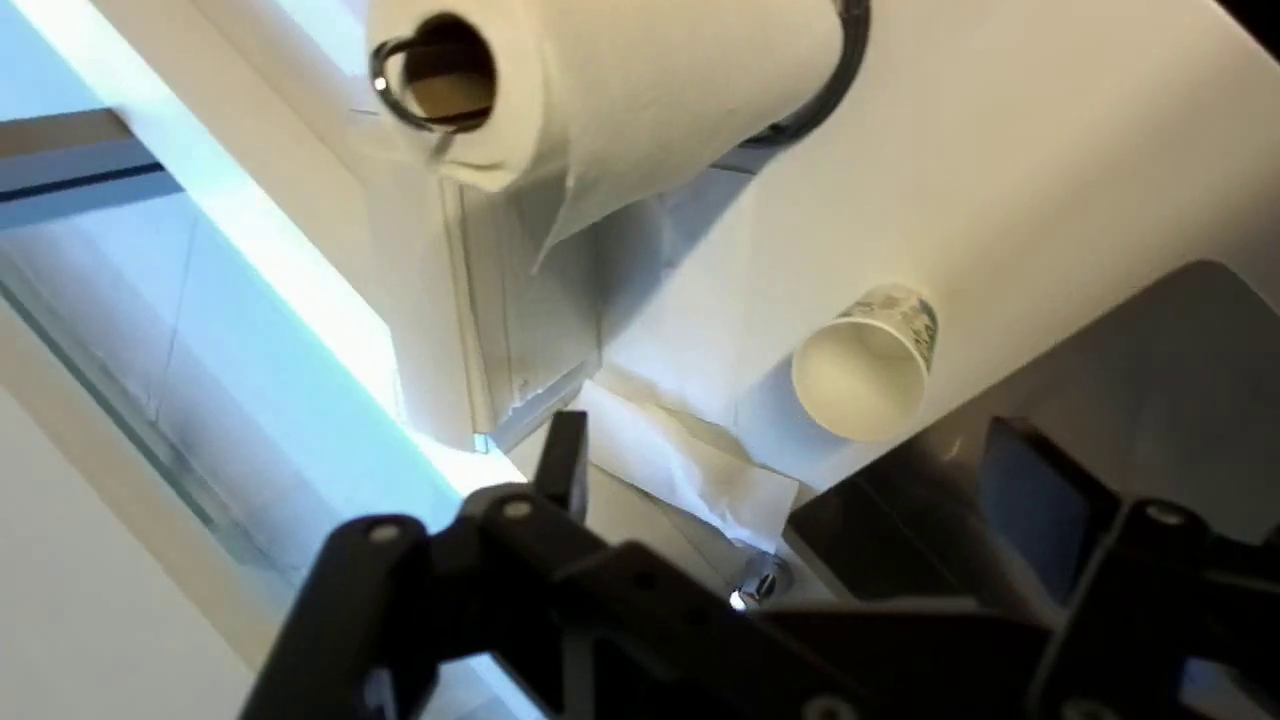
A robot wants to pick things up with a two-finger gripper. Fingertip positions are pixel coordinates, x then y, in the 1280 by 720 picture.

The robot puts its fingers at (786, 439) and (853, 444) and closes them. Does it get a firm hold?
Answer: No

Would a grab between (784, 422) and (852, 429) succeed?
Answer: No

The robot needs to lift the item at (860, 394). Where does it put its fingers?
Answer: [[842, 309], [936, 404]]

